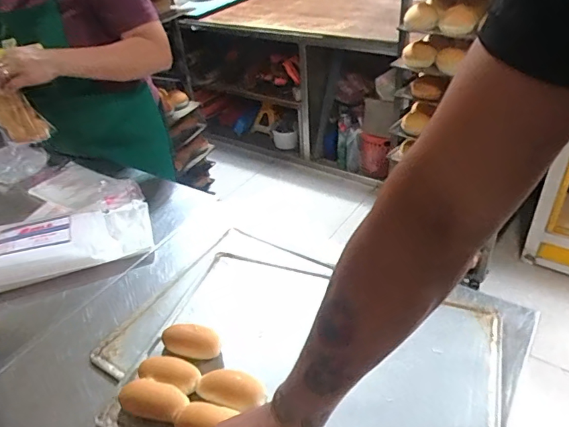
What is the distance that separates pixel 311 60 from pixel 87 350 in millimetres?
1542

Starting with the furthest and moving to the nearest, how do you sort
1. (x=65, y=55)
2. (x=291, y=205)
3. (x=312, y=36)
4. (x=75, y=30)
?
(x=291, y=205), (x=312, y=36), (x=75, y=30), (x=65, y=55)

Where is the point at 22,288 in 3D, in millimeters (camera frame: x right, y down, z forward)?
(-425, 122, 740)

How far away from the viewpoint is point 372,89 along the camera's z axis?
2.078 meters

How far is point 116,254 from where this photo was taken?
0.762 metres

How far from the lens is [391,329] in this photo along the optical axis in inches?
14.56

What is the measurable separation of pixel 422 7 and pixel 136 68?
73.1 cm

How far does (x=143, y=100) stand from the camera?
1.100 meters

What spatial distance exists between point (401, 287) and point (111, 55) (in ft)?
2.617

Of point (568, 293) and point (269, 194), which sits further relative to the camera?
point (269, 194)

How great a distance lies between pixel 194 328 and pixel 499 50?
0.492 metres

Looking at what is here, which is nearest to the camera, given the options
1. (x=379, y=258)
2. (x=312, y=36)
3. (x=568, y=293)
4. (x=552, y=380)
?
(x=379, y=258)

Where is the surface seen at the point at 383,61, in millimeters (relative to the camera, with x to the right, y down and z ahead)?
(438, -670, 2018)

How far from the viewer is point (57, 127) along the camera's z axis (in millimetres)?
994

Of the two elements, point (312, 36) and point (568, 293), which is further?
point (312, 36)

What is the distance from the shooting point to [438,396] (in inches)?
21.38

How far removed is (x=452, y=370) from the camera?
569 mm

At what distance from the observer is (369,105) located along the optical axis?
197.3 cm

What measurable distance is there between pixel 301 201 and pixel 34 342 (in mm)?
1492

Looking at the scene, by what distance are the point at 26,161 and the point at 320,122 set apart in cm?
139.7

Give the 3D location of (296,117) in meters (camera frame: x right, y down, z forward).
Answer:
(0.056, -0.455, 2.158)

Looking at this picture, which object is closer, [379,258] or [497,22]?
[497,22]

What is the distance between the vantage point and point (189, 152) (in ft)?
6.041
